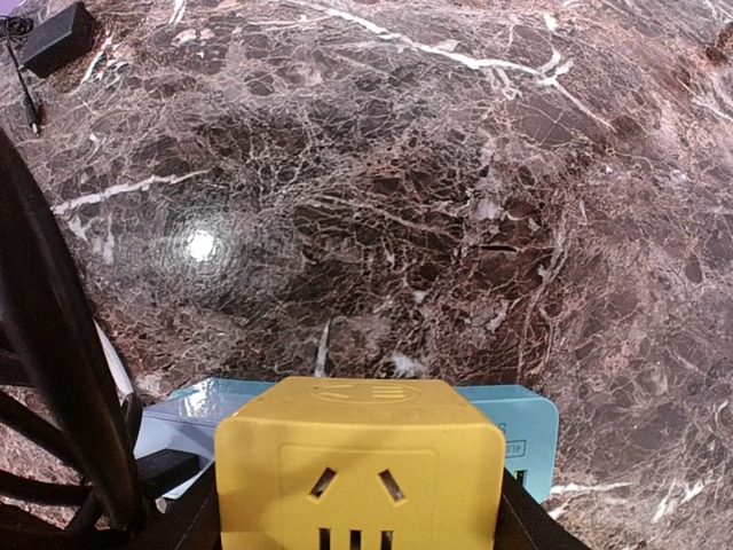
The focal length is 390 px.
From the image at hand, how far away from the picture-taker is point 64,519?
0.165 meters

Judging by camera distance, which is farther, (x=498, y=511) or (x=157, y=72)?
(x=157, y=72)

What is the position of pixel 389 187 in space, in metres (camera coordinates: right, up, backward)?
(0.016, 0.041, -0.178)

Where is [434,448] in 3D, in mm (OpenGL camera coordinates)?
(16, -35, -74)

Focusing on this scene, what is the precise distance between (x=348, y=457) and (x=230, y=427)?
0.026 m

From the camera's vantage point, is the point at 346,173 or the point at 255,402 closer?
the point at 255,402

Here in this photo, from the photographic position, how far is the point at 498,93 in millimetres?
181

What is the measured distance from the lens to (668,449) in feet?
0.513

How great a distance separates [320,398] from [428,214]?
105mm

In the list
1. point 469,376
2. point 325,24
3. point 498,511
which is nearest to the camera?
point 498,511

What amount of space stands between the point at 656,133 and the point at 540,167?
9.3 cm

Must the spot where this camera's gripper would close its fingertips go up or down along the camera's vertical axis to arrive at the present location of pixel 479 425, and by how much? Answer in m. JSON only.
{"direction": "up", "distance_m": 0.021}

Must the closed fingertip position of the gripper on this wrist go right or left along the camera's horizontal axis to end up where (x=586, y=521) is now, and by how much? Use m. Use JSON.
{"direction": "right", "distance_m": 0.044}

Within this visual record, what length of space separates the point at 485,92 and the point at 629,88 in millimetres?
101

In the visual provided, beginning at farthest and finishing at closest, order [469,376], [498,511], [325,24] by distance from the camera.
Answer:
[325,24]
[469,376]
[498,511]

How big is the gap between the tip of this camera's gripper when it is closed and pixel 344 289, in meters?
0.093

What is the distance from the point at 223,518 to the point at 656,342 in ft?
0.691

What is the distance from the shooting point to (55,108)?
0.195 meters

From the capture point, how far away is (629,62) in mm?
182

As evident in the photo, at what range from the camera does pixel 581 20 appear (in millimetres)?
186

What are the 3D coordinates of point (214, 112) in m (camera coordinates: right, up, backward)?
(-0.075, 0.086, -0.186)

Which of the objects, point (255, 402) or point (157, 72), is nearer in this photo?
point (255, 402)

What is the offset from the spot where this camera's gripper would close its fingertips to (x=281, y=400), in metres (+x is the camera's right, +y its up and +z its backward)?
(-0.020, 0.020, -0.003)

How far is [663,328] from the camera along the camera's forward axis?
6.48 inches

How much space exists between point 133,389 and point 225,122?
14.5 cm

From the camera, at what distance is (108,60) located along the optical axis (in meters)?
0.196

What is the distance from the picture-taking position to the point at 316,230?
0.177 m
